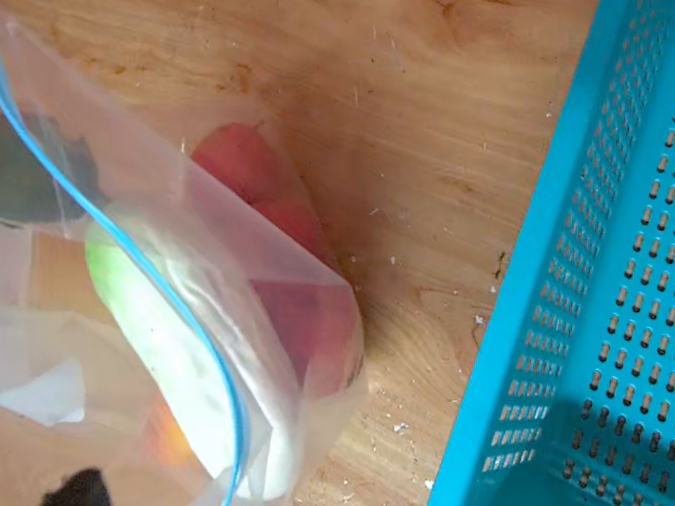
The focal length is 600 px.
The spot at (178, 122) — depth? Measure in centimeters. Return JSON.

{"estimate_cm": 46.6}

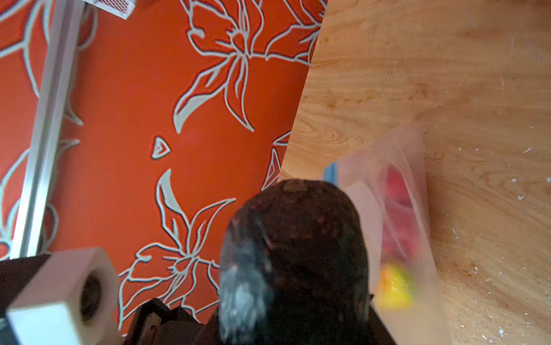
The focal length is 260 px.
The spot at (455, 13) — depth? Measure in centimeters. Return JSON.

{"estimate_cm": 33.7}

